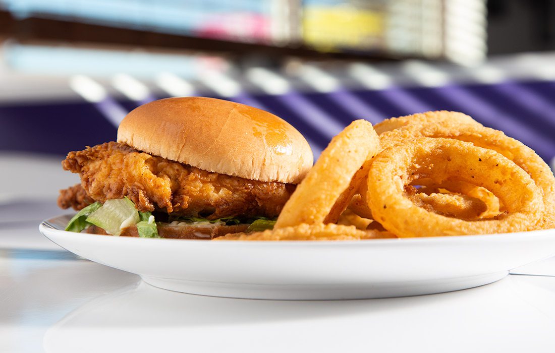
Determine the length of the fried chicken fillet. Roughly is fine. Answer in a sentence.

The true length of the fried chicken fillet, not its pixel size, is 5 in.

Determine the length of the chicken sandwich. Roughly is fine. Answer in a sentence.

The true length of the chicken sandwich, not its pixel size, is 6 in.

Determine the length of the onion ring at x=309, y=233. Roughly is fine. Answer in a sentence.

The true length of the onion ring at x=309, y=233, not its pixel size, is 3 in.

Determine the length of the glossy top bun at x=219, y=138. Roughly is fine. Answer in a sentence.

The true length of the glossy top bun at x=219, y=138, not its pixel size, is 4 in.

